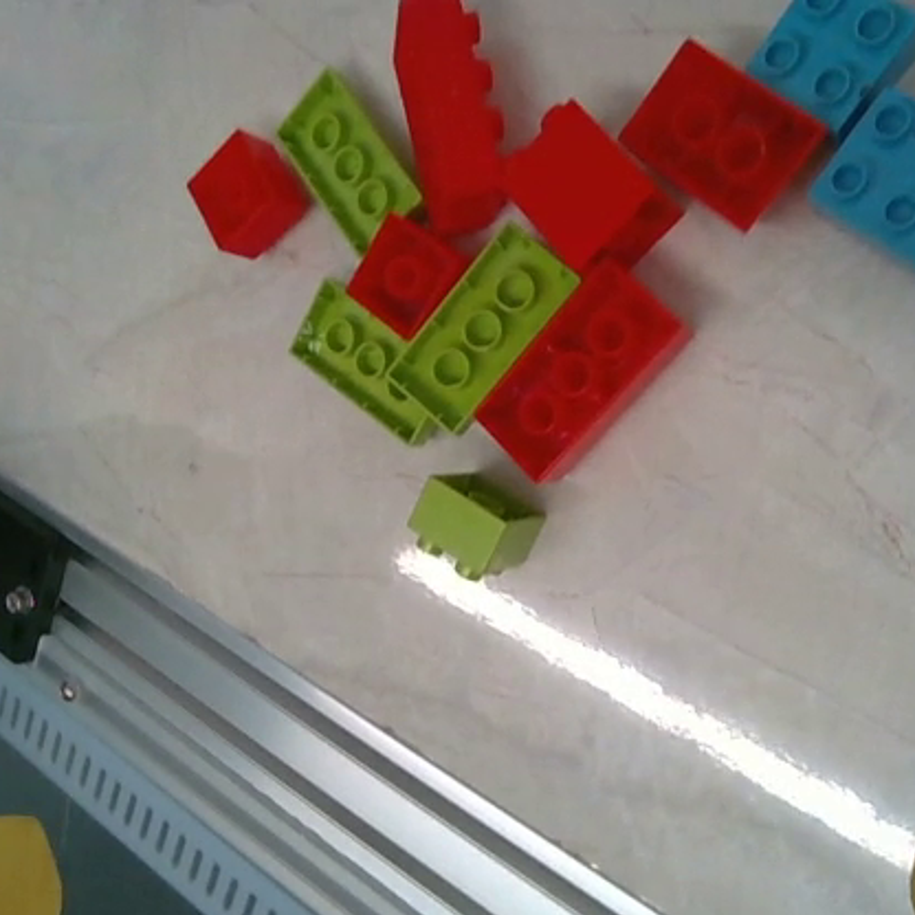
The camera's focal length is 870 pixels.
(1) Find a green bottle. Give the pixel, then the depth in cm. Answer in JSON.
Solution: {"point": null, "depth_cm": null}
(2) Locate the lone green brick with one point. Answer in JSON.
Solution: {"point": [478, 524]}
